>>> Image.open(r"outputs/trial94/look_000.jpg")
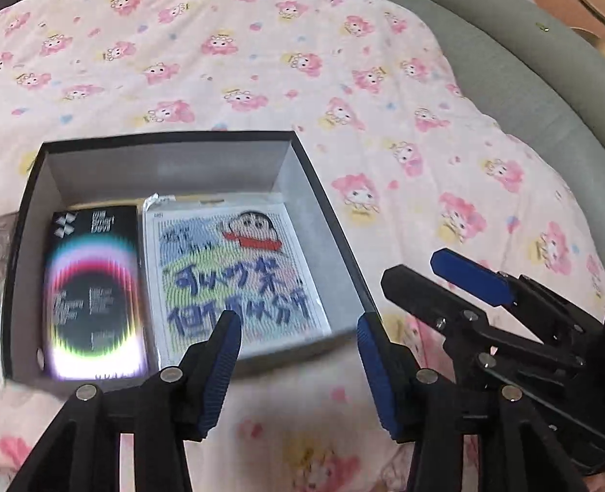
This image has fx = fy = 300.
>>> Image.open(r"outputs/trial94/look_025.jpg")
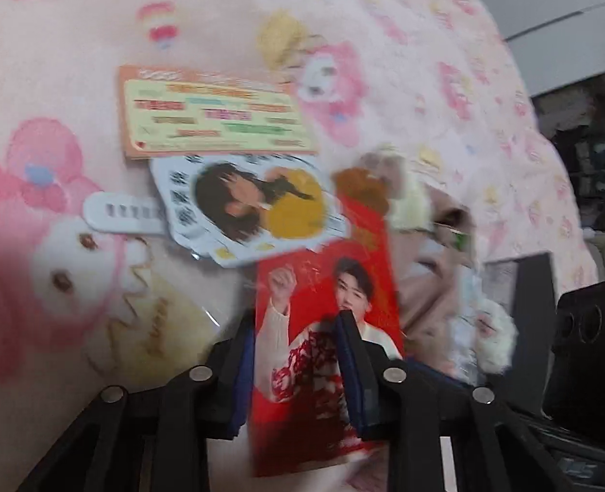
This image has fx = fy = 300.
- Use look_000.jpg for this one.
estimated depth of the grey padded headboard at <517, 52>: 54.9 cm
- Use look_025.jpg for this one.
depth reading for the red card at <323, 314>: 12.2 cm
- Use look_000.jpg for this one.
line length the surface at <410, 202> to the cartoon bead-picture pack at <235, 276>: 28.2 cm
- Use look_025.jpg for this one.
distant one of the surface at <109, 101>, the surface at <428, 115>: the surface at <428, 115>
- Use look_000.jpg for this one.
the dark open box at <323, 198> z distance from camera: 29.4 cm
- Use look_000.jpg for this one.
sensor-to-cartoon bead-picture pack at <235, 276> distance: 28.4 cm
